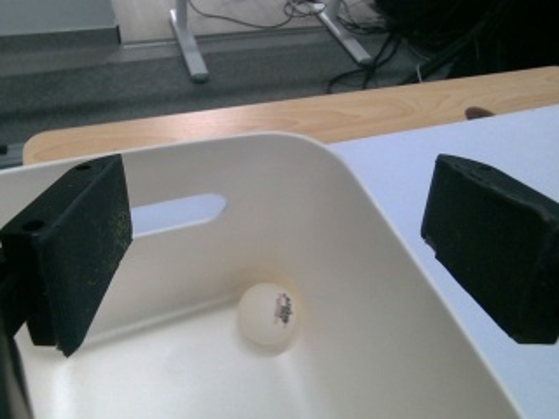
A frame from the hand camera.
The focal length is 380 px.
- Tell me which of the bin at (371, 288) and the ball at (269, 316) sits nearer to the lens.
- the bin
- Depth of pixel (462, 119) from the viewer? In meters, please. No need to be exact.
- 0.52 m
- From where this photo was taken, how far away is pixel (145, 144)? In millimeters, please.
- 386 mm
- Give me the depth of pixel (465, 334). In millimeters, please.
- 135 mm
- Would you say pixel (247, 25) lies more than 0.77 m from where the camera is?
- yes
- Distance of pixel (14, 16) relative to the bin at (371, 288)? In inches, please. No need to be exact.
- 72 in
